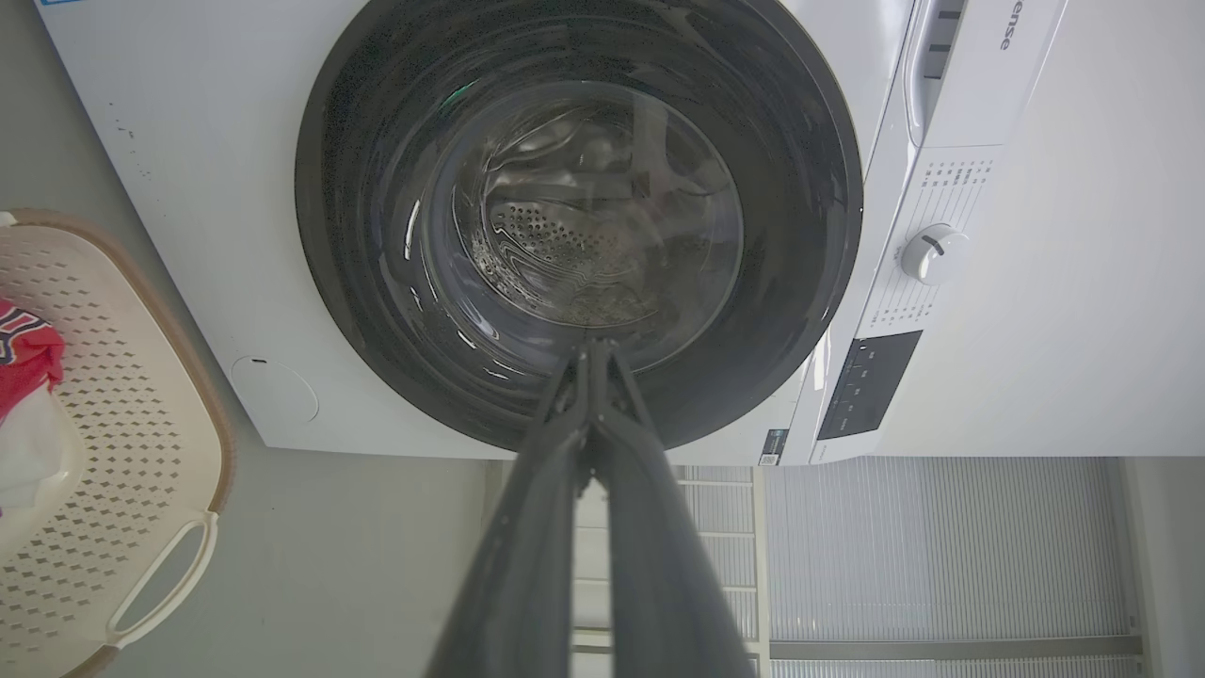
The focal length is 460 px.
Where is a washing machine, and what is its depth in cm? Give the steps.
Pixel: (454, 185)
Edges: (149, 232), (972, 232)
Size in pixels = 972 - 149 = 823 px
Real size: about 84.3 cm
Depth = focal length * real size / size in pixels = 460 * 84.3 / 823 = 47.1 cm
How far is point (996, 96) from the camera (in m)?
0.368
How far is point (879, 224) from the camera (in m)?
0.430
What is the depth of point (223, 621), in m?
0.605
